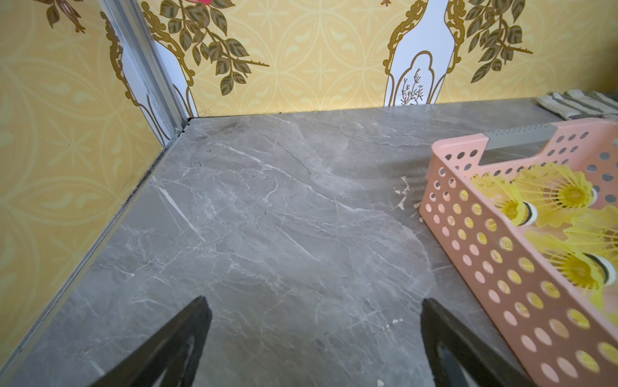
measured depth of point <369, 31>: 409 mm
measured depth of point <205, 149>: 370 mm
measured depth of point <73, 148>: 279 mm
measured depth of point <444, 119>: 412 mm
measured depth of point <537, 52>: 452 mm
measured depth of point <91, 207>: 294 mm
